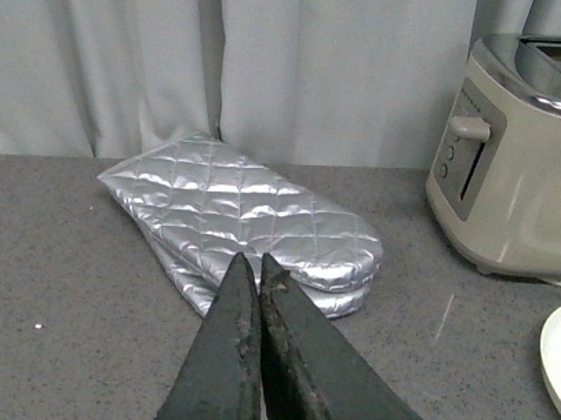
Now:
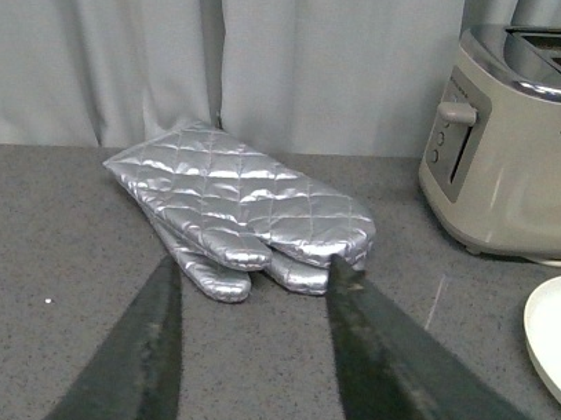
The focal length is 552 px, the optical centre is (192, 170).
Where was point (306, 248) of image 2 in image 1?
[310, 271]
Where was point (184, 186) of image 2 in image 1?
[181, 202]
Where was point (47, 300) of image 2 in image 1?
[37, 326]
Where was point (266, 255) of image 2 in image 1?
hidden
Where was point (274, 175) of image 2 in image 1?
[276, 190]
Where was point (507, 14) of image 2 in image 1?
[520, 23]
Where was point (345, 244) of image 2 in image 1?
[351, 267]
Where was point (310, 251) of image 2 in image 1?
[315, 274]
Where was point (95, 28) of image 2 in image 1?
[89, 34]
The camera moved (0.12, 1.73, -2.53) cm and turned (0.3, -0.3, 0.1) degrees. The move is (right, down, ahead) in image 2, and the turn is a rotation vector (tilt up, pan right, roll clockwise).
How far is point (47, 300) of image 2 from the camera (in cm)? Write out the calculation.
Same point in image 1: (37, 326)
Lens distortion: small
Without the rotation = (37, 326) rotated by (-0.3, 0.3, -0.1) degrees = (40, 329)
Disparity in y = 329 - 300 = 29 px
Pixels from centre = 329 - 170 = 159 px
Depth = (focal length * move down - pixels from centre * move ahead) / disparity = (552 * 1.73 - 159 * (-2.53)) / 29 = (954.96 - (-402.27)) / 29 = 1357.23 / 29 = 46.8 cm
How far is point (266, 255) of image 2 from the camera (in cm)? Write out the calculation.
Same point in image 1: hidden, so can't triangulate
Estimated depth ~ 46.3 cm
